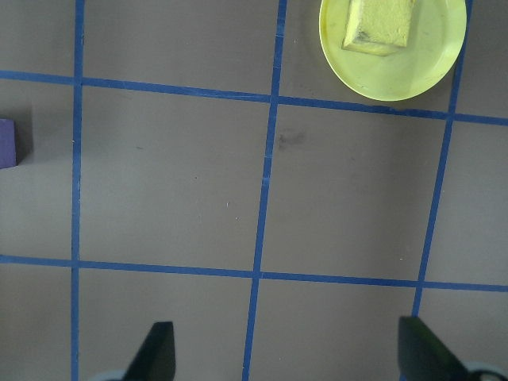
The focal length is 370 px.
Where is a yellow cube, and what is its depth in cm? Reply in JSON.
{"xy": [380, 24], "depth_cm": 39.8}
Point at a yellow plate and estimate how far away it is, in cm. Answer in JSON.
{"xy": [432, 55], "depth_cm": 46.7}
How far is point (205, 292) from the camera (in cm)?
51.0
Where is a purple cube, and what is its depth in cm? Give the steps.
Location: (6, 143)
Endpoints: (8, 119), (8, 167)
Size in pixels = 167 - 119 = 48 px
Actual size ≈ 5.9 cm
Depth = focal length * actual size / size in pixels = 370 * 5.9 / 48 = 45.5 cm
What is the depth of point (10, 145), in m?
0.45
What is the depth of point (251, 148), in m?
0.48
